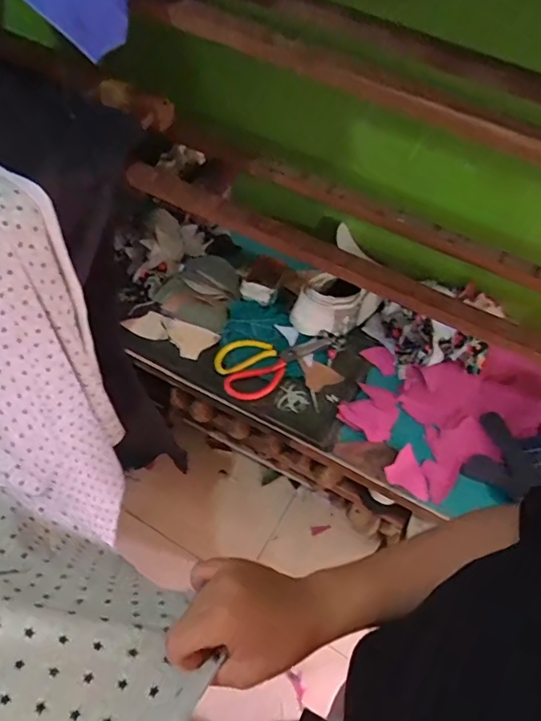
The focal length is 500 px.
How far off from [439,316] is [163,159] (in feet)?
2.196

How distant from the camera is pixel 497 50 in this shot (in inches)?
25.46

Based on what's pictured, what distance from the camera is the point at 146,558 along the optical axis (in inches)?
48.91

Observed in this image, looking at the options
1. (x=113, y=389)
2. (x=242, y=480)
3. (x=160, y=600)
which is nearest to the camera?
(x=160, y=600)

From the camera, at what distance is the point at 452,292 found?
105.5 centimetres

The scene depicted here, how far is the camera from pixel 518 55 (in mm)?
615

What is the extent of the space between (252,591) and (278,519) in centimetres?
103.0

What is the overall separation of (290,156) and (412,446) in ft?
2.044

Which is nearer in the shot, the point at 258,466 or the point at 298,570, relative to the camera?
the point at 298,570

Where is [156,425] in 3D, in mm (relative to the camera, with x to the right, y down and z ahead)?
(-263, 150, 1161)

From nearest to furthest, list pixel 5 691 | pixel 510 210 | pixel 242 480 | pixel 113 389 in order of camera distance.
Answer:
pixel 5 691, pixel 510 210, pixel 113 389, pixel 242 480

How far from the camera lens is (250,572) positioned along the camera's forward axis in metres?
0.369

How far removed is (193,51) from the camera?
2.956 feet

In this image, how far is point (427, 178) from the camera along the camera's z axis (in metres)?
1.024

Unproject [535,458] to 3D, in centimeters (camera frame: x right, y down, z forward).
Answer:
(42.9, 15.9, 81.7)

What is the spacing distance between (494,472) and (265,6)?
76.8 centimetres

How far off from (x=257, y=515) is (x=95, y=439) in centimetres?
60.7

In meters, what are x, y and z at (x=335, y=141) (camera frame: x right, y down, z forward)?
(0.140, -0.468, 1.079)

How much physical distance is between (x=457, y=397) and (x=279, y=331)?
13.26 inches

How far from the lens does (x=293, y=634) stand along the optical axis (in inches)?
14.04

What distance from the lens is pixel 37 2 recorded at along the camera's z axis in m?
0.542

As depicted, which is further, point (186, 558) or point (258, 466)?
point (258, 466)

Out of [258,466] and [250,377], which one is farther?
[258,466]
